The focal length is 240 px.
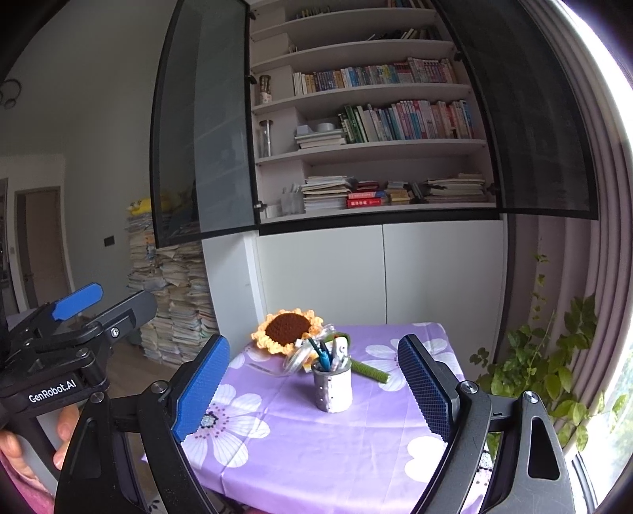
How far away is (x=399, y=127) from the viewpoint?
2.935 ft

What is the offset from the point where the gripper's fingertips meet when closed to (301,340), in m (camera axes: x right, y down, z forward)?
(-0.035, 0.144, 0.484)

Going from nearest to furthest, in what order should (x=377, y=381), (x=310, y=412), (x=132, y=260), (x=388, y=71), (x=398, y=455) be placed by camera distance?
1. (x=398, y=455)
2. (x=310, y=412)
3. (x=377, y=381)
4. (x=388, y=71)
5. (x=132, y=260)

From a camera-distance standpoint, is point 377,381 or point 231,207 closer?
point 377,381

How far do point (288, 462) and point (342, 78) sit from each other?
138.1 centimetres

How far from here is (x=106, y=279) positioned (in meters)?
1.925

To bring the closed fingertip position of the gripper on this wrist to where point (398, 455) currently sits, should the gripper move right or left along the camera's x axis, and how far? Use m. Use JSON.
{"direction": "right", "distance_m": 0.128}

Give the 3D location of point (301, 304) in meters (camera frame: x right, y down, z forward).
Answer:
(-0.055, 0.144, 1.023)

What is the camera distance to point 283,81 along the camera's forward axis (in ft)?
2.937

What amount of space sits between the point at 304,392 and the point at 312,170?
102.6 centimetres

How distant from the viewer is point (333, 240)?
928 mm

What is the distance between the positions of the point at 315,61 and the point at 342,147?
1.744 ft

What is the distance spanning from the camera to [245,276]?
38.78 inches

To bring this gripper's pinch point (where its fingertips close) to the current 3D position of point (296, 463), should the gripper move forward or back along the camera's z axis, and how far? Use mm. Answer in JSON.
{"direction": "forward", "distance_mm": 160}

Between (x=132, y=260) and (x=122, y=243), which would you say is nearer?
(x=132, y=260)

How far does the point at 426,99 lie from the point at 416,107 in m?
0.083

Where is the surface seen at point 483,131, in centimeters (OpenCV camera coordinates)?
(69.6, -57.2, 70.3)

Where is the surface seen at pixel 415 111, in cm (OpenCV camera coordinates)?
(45.3, -71.1, 85.3)

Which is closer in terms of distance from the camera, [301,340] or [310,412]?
[310,412]

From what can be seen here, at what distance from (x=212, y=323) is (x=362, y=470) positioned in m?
1.138

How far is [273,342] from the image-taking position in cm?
62.8

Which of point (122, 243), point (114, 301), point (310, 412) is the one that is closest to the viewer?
point (310, 412)

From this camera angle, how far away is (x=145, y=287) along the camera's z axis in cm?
130.6

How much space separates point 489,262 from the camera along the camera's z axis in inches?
31.21

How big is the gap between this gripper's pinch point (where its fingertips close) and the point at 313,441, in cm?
32.3

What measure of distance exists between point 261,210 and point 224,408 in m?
0.803

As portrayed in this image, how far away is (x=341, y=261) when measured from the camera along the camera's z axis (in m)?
0.940
